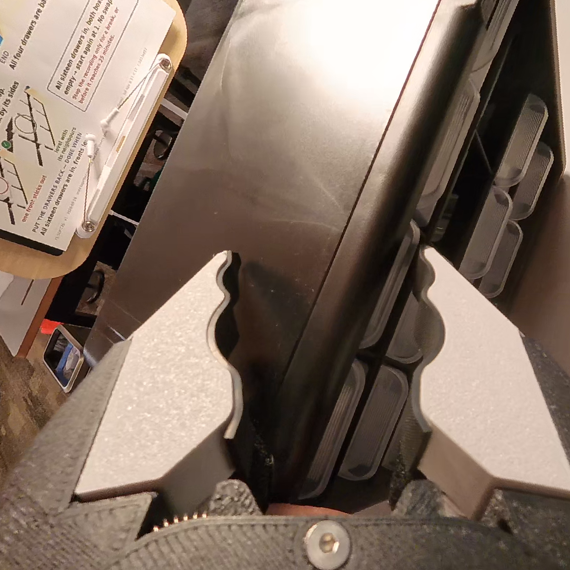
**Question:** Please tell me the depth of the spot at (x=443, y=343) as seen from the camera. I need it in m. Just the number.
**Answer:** 0.085

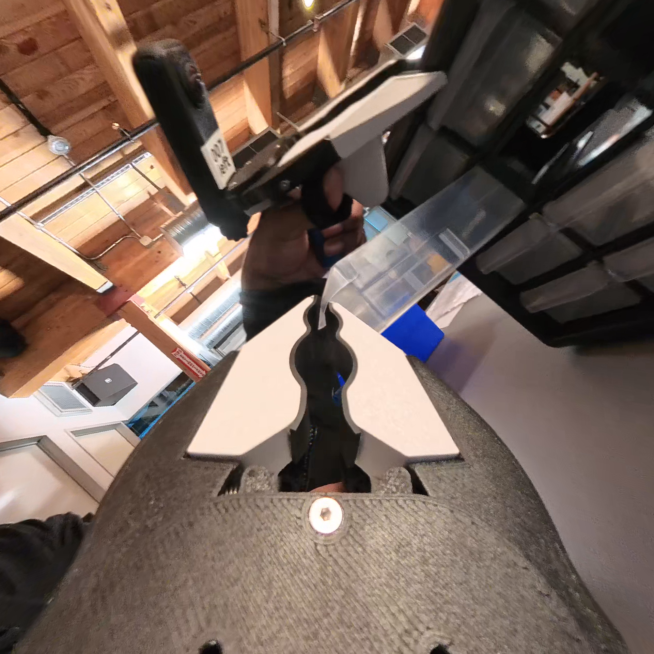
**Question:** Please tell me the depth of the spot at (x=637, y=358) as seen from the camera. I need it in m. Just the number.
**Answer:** 0.172

